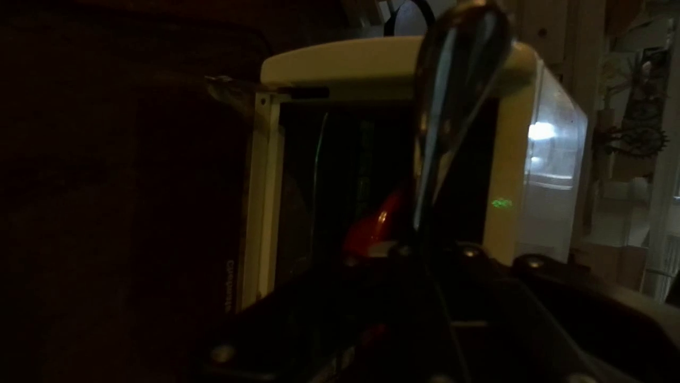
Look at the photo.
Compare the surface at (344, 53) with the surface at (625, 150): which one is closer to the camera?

The surface at (344, 53).

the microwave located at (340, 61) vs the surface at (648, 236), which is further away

The surface at (648, 236).

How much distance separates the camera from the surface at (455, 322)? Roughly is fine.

Approx. 99 millimetres.

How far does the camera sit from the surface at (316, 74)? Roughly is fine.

Approx. 244 millimetres.

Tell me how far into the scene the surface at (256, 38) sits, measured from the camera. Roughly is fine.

Approx. 297 millimetres.

